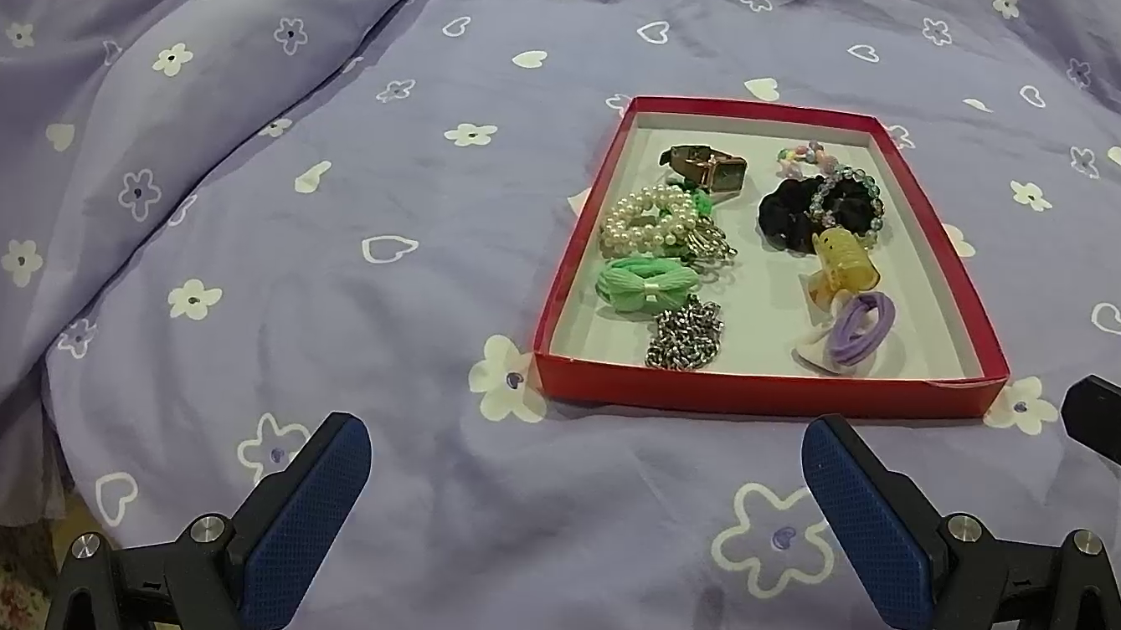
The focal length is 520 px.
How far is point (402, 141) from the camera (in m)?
0.42
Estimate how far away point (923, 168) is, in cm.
35.7
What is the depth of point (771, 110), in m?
0.40
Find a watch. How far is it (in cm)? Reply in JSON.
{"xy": [719, 171], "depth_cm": 32.8}
